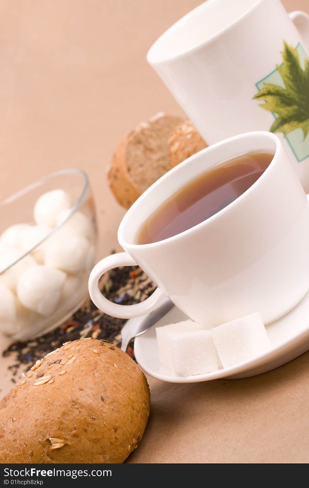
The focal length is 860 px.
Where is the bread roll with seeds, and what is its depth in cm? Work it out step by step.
Location: (141, 158)
Endpoints: (117, 200), (167, 115)
Span in the image = sqrt((167 - 117)**2 + (200 - 115)**2) = 99 px
Real span ~ 6.3 cm
Distance = focal length * real span / span in the image = 860 * 6.3 / 99 = 54.7 cm
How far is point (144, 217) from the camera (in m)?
0.391
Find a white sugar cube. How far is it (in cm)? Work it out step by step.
Location: (241, 340)
Endpoints: (217, 351), (264, 328)
Span in the image = sqrt((264 - 217)**2 + (351 - 328)**2) = 52 px
Real span ~ 2.2 cm
Distance = focal length * real span / span in the image = 860 * 2.2 / 52 = 36.4 cm
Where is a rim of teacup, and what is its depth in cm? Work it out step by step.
Location: (181, 183)
Endpoints: (118, 237), (275, 135)
Span in the image = sqrt((275 - 118)**2 + (237 - 135)**2) = 187 px
Real span ~ 8.4 cm
Distance = focal length * real span / span in the image = 860 * 8.4 / 187 = 38.6 cm
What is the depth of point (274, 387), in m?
0.360
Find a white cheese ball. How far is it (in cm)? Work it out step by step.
Location: (41, 289)
Endpoints: (32, 310), (48, 268)
Span in the image = sqrt((48 - 32)**2 + (310 - 268)**2) = 45 px
Real span ~ 2.5 cm
Distance = focal length * real span / span in the image = 860 * 2.5 / 45 = 47.8 cm
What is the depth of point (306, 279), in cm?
36.4
